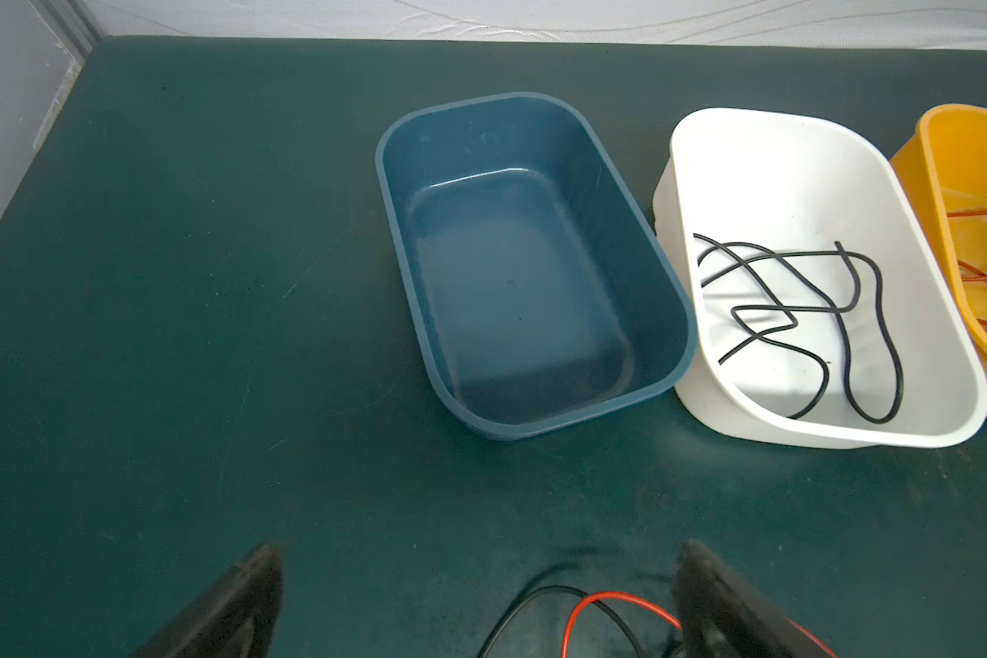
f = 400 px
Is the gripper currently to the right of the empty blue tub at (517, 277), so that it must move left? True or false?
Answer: False.
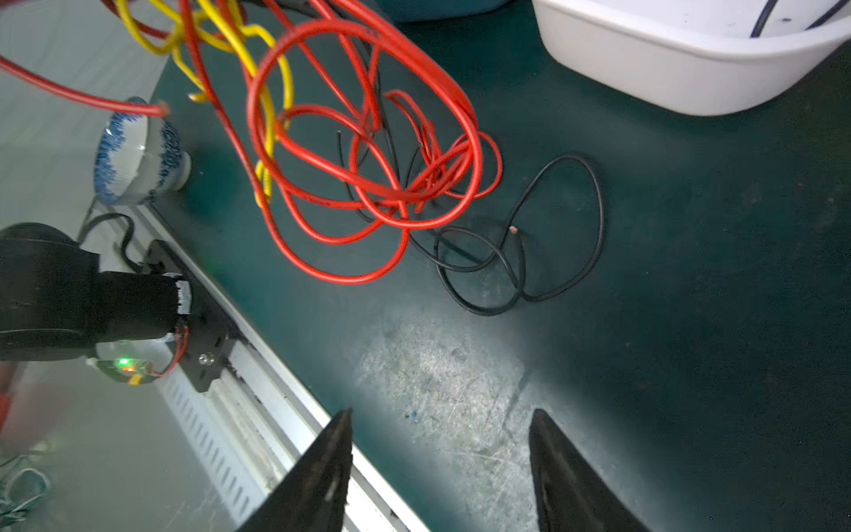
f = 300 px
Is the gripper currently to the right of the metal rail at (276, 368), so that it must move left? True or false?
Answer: True.
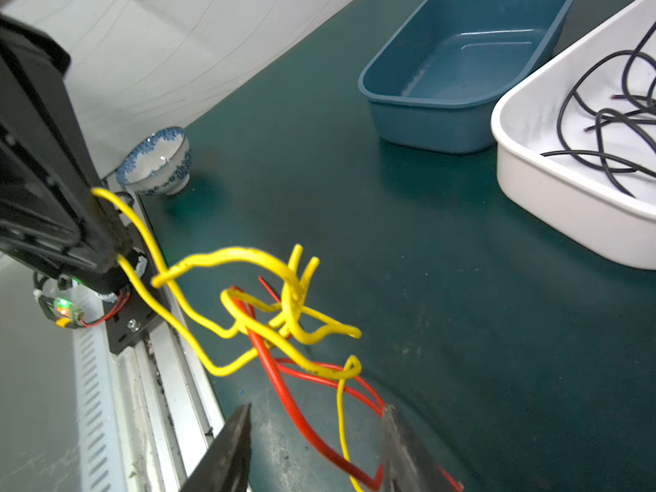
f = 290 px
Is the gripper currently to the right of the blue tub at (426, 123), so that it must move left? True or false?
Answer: False.
